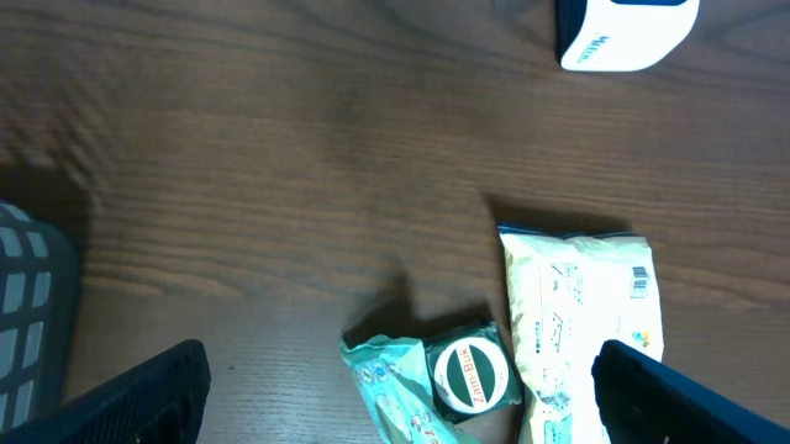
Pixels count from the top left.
<question>how far do the fingers have to go forward to get to the packet located at (x=583, y=287)</question>
<answer>The forward distance from the fingertips along the gripper's pointing direction to the packet located at (x=583, y=287) is 15.7 cm.</answer>
